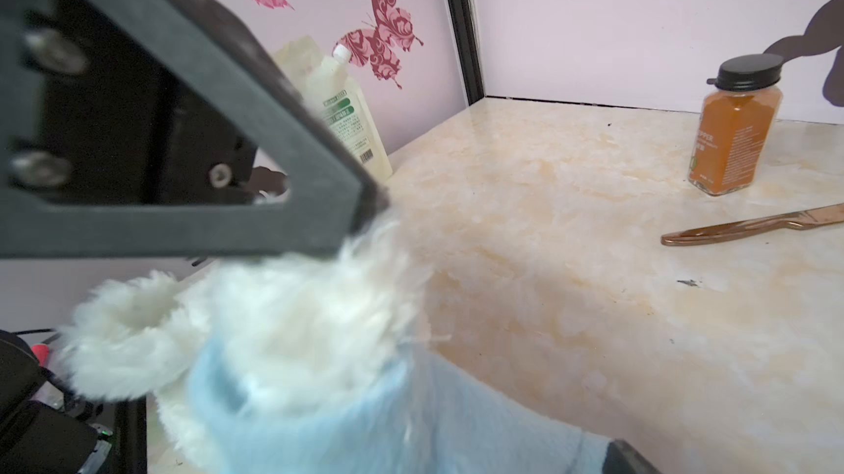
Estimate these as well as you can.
> For the next grasp on the bear located at <285, 320>, shift left or shift right? Reply in plain English.
My answer: left.
> From where this photo was taken, how far away is the bear located at <285, 320>? Reply in plain English.
The bear located at <285, 320> sits about 61mm away.
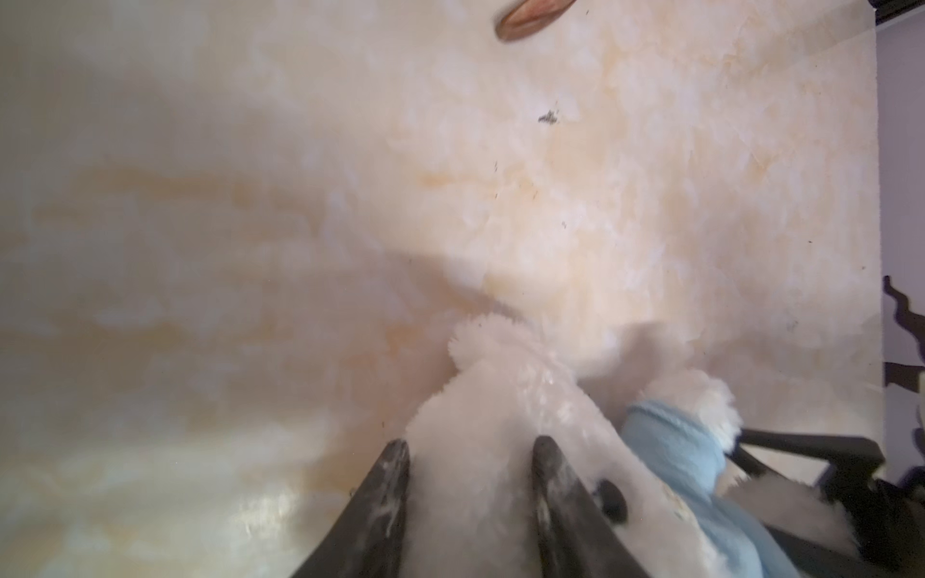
> For the next grasp on the dark eye located at <612, 500>, shift left or shift right? Reply in plain English.
My answer: right.
> From where this photo was taken, how far away is the dark eye located at <612, 500>? Reply in plain English.
The dark eye located at <612, 500> sits about 91mm away.
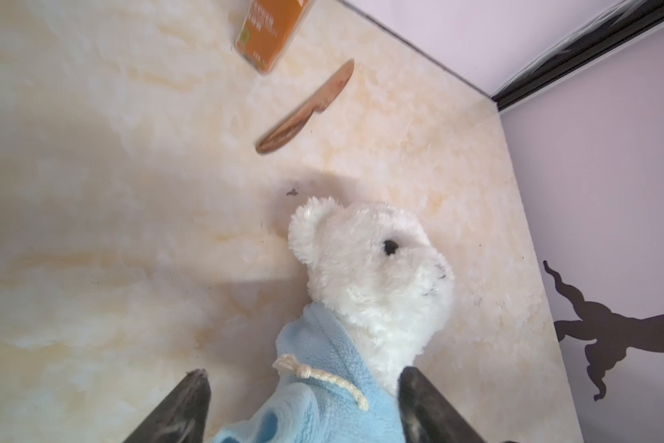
> For the next grasp on the sleeve located at <241, 441>, shift left or shift right? Reply in plain English.
My answer: left.
> From where this photo was taken, how far away is the sleeve located at <241, 441>? Reply in plain English.
The sleeve located at <241, 441> sits about 123mm away.
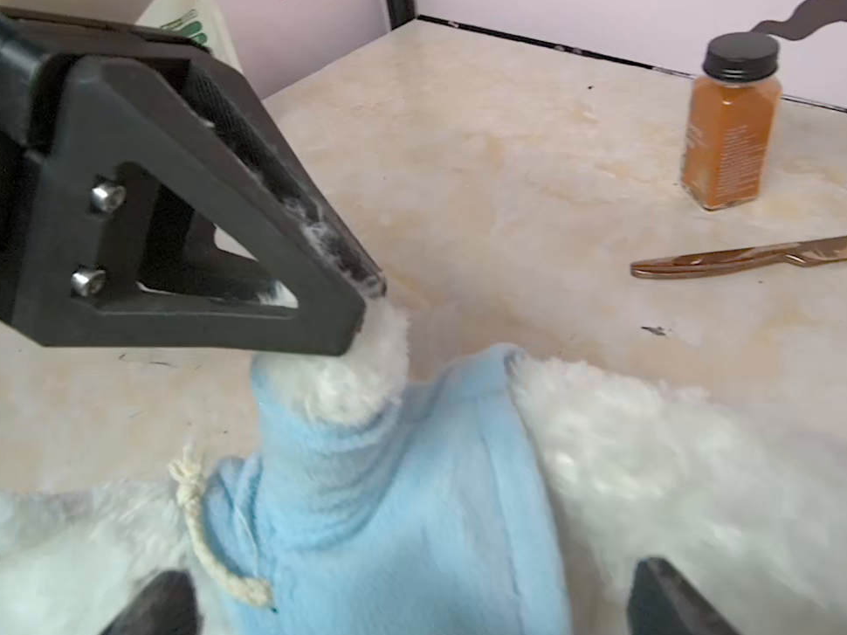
> For the next grasp on the orange spice jar, shift left or shift right? Reply in plain English.
My answer: right.
> From where this photo was taken, how far away is the copper knife? Reply in plain English.
The copper knife sits about 379mm away.
